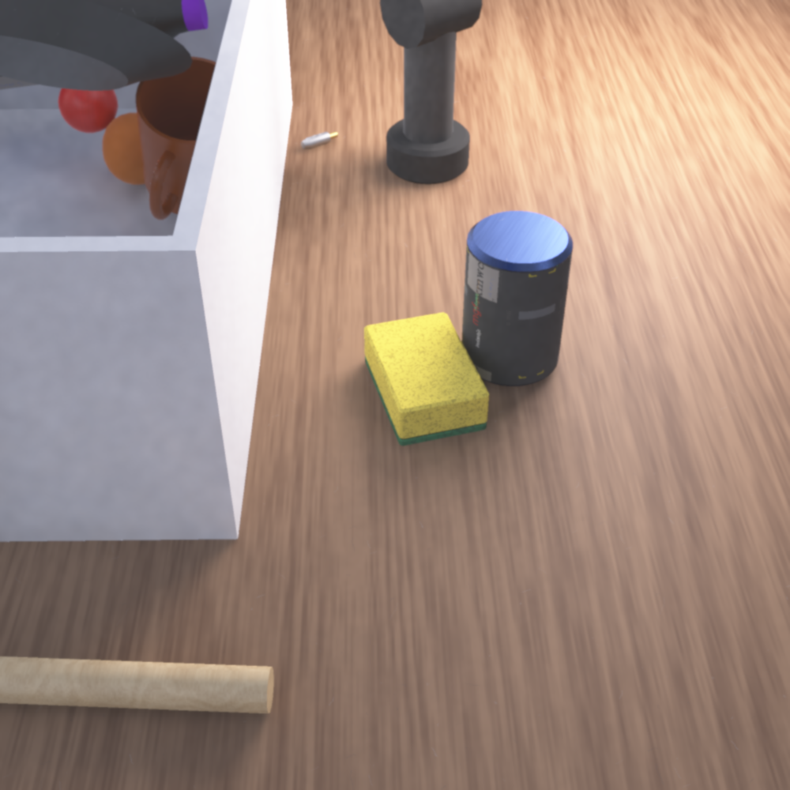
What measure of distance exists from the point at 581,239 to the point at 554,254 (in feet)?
0.729

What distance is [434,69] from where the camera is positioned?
3.149ft

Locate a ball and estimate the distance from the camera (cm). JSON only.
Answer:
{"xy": [88, 109], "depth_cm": 97.0}

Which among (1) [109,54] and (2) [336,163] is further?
(2) [336,163]

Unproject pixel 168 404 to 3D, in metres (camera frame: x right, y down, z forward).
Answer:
(-0.128, 0.006, 0.618)

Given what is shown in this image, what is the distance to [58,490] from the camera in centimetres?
66.3

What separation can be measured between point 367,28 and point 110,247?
830 mm

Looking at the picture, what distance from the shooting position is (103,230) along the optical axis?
37.71 inches

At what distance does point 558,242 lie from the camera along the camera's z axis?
0.751 meters

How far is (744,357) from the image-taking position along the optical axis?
83.0 cm

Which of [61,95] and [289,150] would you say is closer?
[61,95]

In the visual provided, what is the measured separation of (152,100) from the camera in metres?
0.914

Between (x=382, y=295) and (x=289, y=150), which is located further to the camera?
(x=289, y=150)

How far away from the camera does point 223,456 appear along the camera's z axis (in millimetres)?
645

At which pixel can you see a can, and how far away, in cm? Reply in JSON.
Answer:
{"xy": [515, 296], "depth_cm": 74.6}

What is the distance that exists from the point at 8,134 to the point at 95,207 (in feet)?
0.587

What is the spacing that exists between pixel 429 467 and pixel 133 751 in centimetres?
26.9

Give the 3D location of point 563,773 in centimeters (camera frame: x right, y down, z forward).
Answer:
(8.9, 19.9, 57.3)

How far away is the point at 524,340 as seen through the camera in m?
0.772
